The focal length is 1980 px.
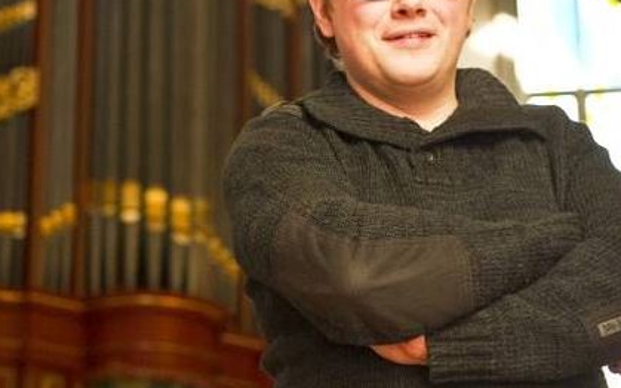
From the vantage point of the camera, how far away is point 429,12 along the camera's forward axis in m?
2.04

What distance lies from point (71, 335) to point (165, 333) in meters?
0.33

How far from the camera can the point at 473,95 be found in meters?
2.14

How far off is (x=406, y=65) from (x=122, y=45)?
17.8ft

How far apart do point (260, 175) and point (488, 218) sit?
24cm

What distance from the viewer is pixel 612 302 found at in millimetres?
1936

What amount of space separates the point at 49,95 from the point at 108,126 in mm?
281

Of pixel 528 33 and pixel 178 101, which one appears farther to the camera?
pixel 528 33

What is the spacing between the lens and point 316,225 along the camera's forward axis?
75.0 inches

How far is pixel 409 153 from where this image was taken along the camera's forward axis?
206 centimetres

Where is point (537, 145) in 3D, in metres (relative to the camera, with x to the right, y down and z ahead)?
(0.24, -0.05, 2.10)

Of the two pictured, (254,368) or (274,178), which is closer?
(274,178)

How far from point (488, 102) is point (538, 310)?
0.98 ft

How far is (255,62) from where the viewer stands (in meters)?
8.43

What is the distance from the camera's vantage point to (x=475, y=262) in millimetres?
1897

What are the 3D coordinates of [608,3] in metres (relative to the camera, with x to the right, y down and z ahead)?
(1.77, -1.13, 11.71)

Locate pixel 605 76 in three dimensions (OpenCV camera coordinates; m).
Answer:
(1.73, -0.69, 11.62)

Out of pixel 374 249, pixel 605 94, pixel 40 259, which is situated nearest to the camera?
pixel 374 249

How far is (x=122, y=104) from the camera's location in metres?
7.30

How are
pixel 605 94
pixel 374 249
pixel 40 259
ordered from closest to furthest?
pixel 374 249 → pixel 40 259 → pixel 605 94

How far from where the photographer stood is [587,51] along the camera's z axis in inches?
459

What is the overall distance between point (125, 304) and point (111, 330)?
0.11 meters

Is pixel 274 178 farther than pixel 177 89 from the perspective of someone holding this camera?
No
